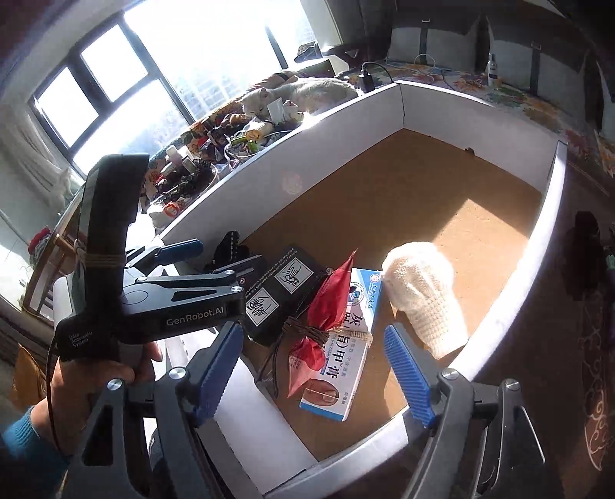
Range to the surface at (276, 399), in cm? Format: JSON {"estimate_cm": 19.4}
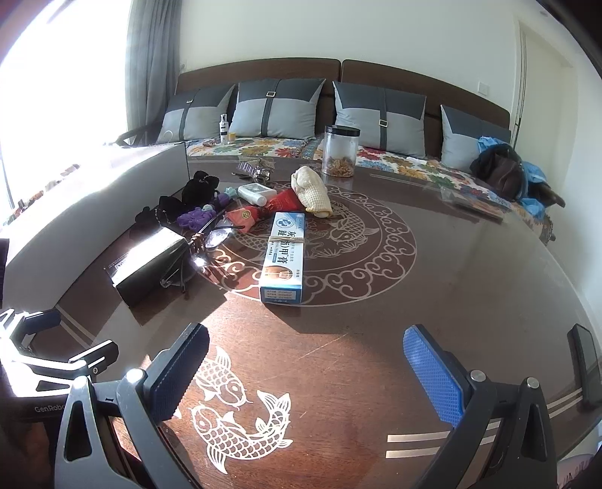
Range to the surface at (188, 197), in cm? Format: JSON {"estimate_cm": 35.0}
